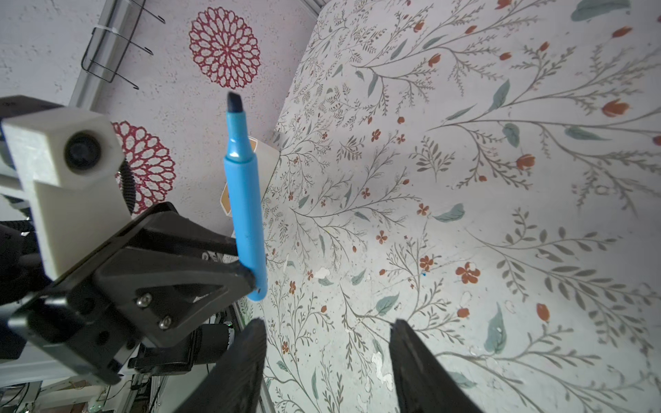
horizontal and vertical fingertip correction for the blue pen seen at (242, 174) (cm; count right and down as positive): (-4, -5)
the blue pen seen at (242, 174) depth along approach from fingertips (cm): 4
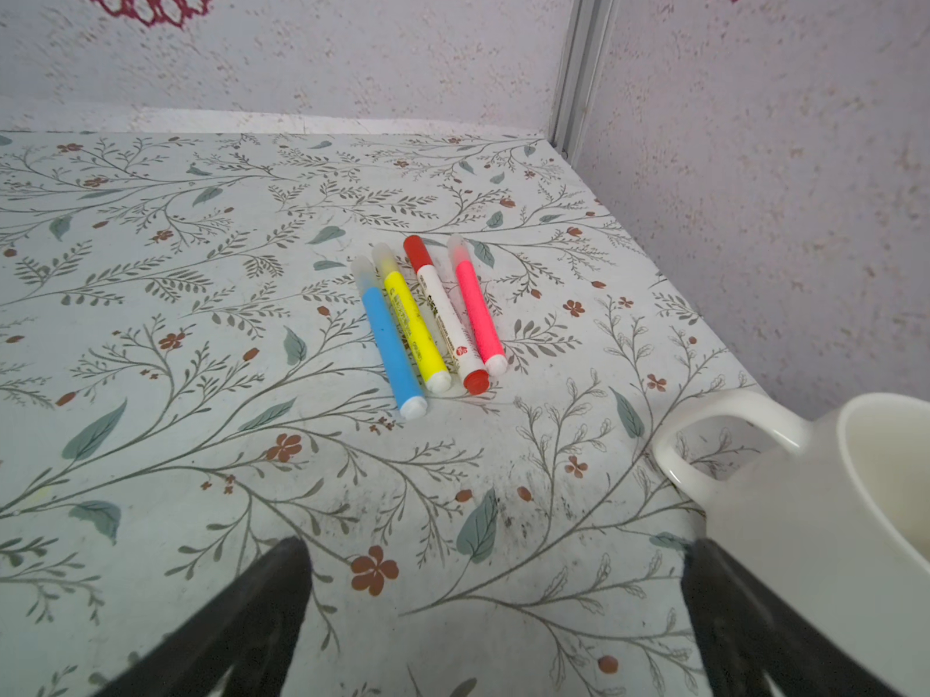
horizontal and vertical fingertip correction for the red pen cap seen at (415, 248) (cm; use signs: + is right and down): (-6, -1)
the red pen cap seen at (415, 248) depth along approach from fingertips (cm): 24
